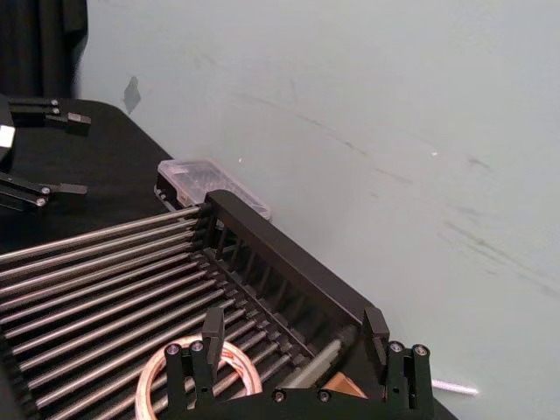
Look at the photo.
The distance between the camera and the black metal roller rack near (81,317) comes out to 29.8 cm.
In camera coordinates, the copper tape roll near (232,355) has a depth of 28.9 cm.
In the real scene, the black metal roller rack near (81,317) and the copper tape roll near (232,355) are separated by 13.6 cm, point to point.
